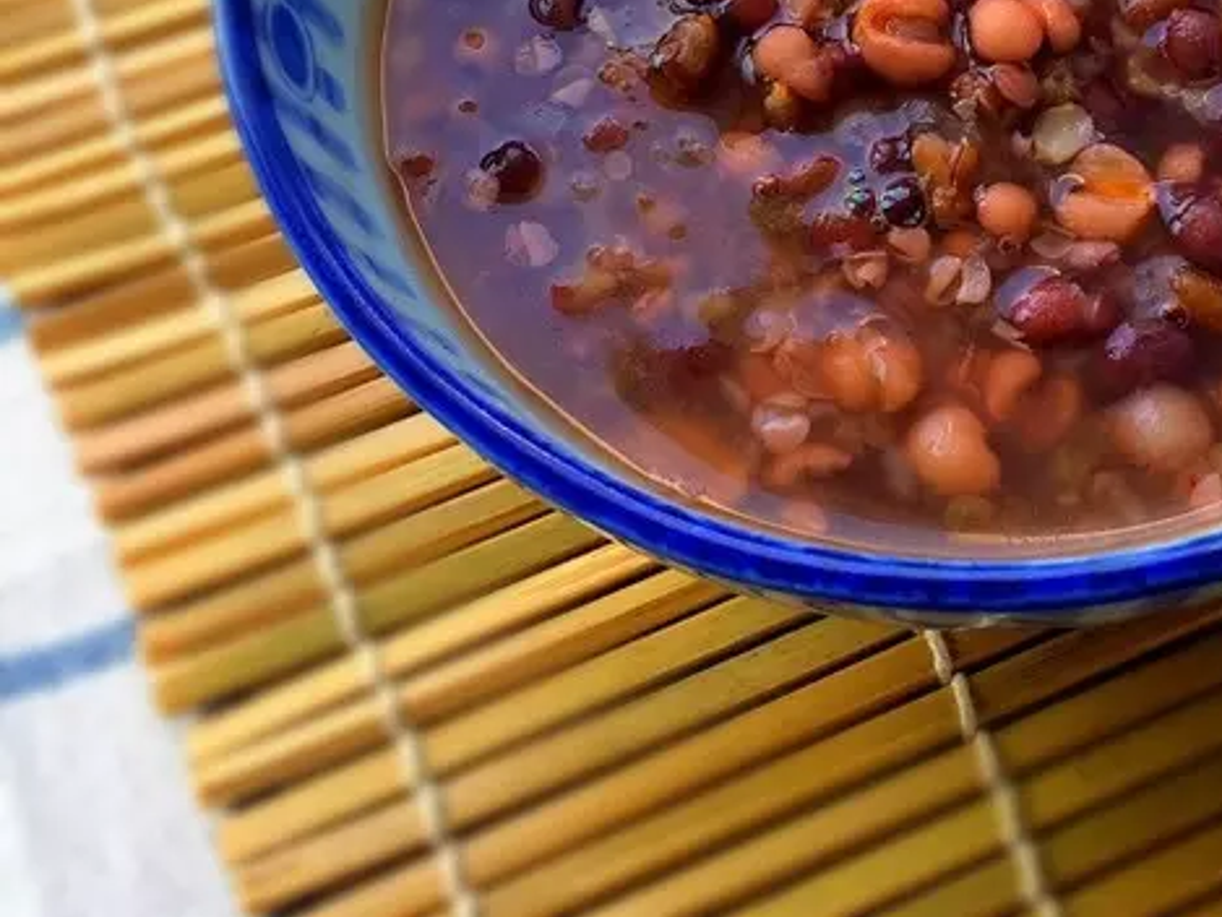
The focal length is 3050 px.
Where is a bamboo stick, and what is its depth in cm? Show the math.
Location: (571, 756)
Edges: (238, 876), (884, 626)
Apparent size = sqrt((884 - 238)^2 + (876 - 626)^2) = 693 px
Real size: about 5.9 cm
Distance from the camera = focal length * real size / apparent size = 3050 * 5.9 / 693 = 26.0 cm
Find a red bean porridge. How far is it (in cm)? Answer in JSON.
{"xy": [962, 82], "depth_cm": 26.9}
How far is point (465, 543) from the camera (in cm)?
27.1
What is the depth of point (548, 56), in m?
0.273
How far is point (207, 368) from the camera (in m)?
0.280
